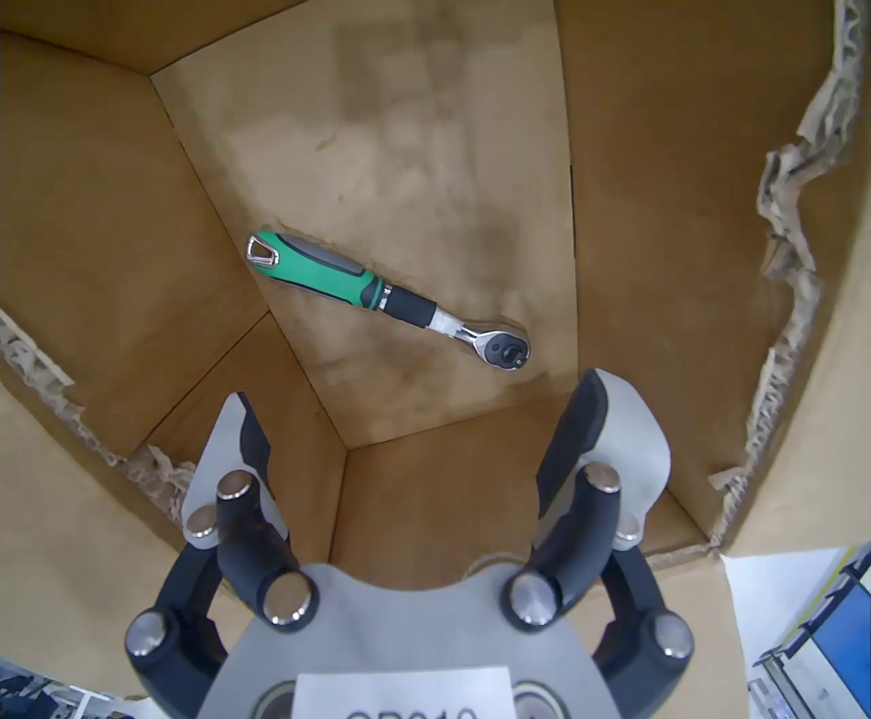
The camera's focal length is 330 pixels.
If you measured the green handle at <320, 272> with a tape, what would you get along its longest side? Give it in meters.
about 0.085 meters
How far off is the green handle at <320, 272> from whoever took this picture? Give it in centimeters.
about 20.5 centimeters
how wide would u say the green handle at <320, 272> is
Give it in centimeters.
about 2.8 centimeters
